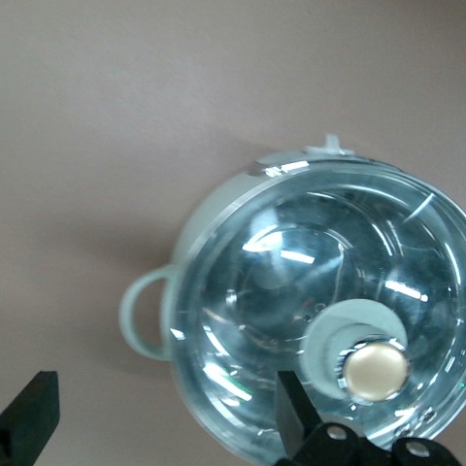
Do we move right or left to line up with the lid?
right
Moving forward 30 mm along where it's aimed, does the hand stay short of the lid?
yes
